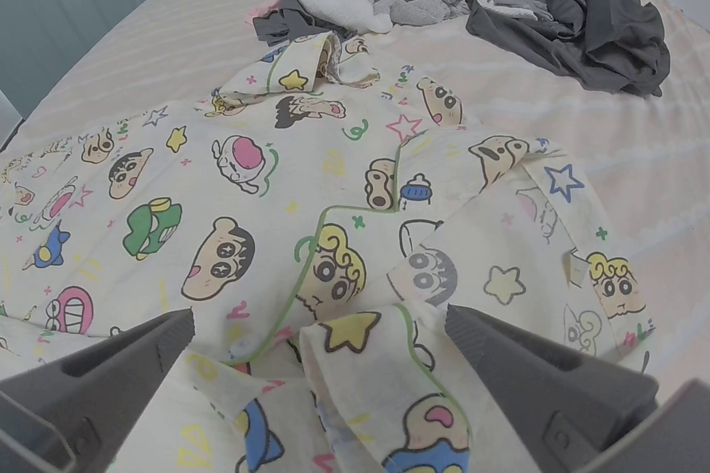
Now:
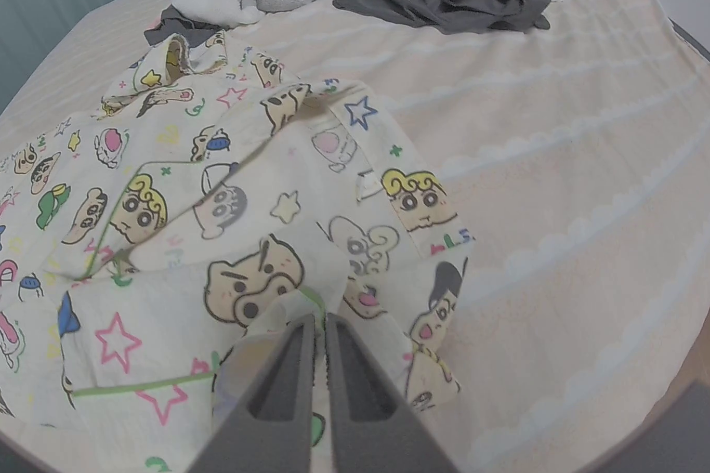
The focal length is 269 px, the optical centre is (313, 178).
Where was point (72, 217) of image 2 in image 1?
[191, 254]
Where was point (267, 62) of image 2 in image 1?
[440, 91]
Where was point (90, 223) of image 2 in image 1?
[227, 271]
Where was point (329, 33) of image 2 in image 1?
[477, 64]
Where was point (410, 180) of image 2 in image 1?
[610, 265]
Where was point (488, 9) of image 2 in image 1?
[624, 72]
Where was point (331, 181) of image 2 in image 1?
[549, 260]
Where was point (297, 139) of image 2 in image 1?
[510, 203]
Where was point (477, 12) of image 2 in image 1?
[614, 72]
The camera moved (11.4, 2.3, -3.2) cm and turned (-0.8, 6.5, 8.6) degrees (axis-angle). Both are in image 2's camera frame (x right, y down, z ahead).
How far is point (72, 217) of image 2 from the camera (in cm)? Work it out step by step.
Match in image 1: (191, 254)
Lens distortion: too large to triangulate
Depth ≈ 17.0 cm
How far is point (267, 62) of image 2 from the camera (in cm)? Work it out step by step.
Match in image 1: (440, 91)
Lens distortion: too large to triangulate
Depth ≈ 24.5 cm
